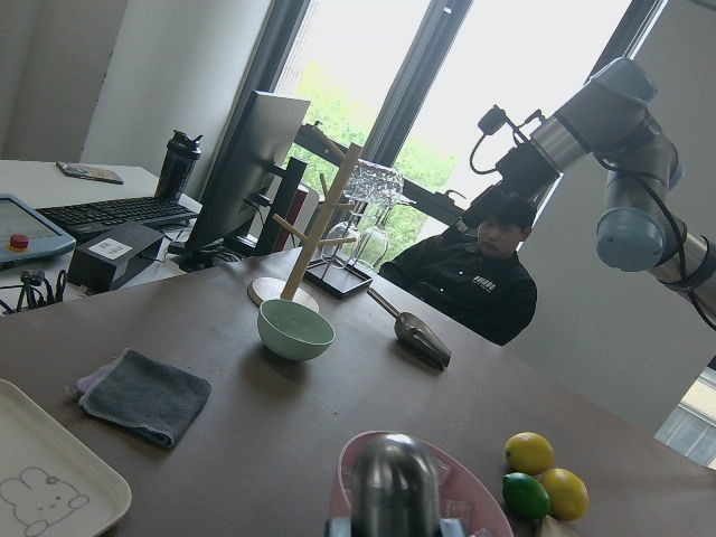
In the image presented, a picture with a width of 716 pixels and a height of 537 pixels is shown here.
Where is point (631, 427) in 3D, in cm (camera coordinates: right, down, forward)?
(67.1, 38.5, 127.6)

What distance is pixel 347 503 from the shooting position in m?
0.470

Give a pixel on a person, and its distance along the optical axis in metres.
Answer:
(480, 281), 1.967 metres

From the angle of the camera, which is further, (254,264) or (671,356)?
(671,356)

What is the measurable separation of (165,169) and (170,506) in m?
1.208

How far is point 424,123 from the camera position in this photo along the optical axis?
9.217ft

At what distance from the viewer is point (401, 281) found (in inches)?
83.54

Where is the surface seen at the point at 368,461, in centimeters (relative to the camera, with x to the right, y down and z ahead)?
(0.3, 5.9, 16.1)

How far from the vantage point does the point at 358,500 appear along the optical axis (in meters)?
0.156

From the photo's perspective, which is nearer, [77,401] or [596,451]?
[77,401]

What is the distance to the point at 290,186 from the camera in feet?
3.922

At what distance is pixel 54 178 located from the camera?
4.375 feet

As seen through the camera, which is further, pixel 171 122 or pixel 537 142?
pixel 171 122

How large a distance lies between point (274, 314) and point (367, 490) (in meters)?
0.743

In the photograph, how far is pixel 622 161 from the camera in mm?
786

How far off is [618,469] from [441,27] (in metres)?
2.352

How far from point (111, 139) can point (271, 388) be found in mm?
1955

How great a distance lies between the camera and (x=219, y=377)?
723 mm
